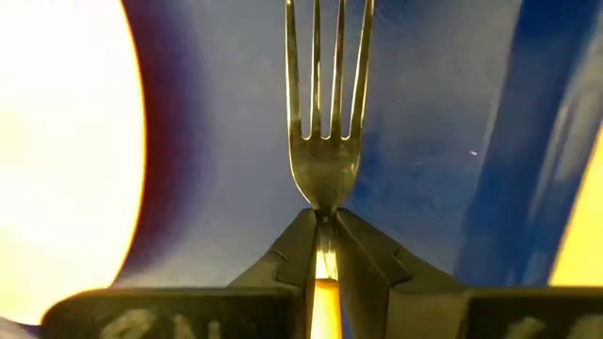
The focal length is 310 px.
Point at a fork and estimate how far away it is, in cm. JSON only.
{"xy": [323, 155], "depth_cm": 9.9}
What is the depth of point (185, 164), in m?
0.157
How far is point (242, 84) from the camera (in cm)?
14.1
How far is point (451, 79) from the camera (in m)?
0.112
